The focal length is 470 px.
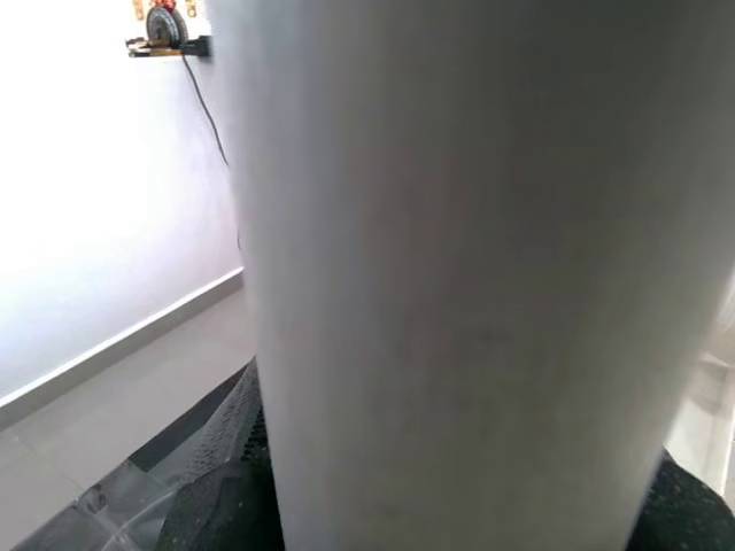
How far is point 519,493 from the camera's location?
5.7 centimetres

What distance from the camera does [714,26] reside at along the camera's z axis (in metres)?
0.04

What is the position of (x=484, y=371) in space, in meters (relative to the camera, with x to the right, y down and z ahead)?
(0.013, 0.011, 0.051)

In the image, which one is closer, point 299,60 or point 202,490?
point 299,60

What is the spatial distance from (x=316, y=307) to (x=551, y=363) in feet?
0.09

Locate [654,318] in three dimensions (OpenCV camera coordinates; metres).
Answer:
(0.031, 0.005, 0.050)

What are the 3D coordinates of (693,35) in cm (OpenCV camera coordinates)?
(2.8, -2.0, 4.0)

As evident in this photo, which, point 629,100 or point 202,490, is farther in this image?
point 202,490

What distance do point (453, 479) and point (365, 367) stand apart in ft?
0.06

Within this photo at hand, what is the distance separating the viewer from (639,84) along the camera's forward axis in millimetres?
41

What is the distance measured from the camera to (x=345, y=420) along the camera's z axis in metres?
0.06

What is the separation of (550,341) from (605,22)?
30 mm

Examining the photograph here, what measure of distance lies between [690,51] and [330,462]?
0.06 m

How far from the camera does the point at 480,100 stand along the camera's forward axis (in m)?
0.04

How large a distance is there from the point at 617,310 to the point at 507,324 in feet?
0.04

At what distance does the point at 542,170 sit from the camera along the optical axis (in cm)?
4.3

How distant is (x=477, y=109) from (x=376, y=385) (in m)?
0.03

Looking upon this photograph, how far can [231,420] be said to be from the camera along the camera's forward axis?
0.239ft

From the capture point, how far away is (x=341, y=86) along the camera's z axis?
0.142 feet

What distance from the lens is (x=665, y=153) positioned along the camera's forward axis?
43 mm
